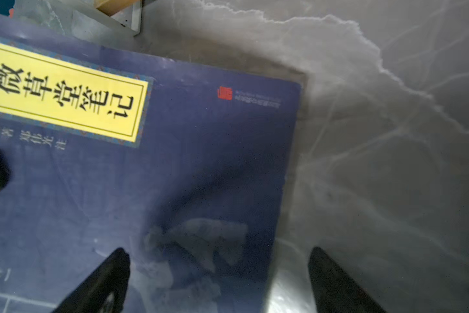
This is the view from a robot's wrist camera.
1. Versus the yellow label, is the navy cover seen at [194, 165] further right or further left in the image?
right
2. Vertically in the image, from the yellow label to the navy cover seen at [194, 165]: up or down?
down
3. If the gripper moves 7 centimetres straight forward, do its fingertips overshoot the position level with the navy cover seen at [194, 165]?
yes
